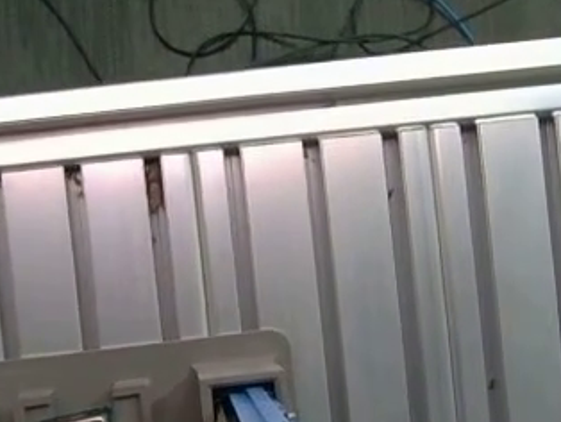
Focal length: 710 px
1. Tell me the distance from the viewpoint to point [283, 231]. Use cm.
about 36.0 centimeters
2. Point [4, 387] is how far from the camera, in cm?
about 32.4 centimeters
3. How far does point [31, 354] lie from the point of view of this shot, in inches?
about 13.2 inches
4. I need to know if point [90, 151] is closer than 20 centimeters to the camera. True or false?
false
